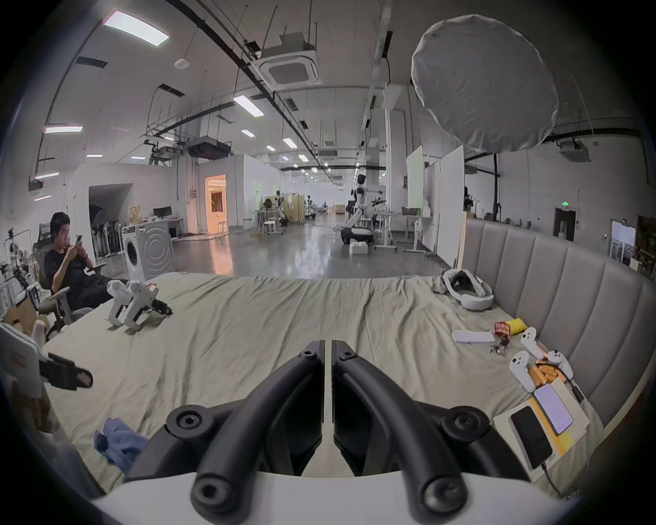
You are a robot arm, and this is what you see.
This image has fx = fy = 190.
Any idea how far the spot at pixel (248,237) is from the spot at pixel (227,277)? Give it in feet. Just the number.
15.9
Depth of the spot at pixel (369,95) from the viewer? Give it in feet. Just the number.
13.4
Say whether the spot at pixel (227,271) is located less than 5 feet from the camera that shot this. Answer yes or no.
no
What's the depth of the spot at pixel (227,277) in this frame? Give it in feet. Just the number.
3.4
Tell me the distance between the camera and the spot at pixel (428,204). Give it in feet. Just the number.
11.3
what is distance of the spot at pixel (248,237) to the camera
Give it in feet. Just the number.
17.9
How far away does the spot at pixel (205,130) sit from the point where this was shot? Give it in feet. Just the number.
15.7
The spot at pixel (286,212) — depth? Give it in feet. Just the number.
21.9
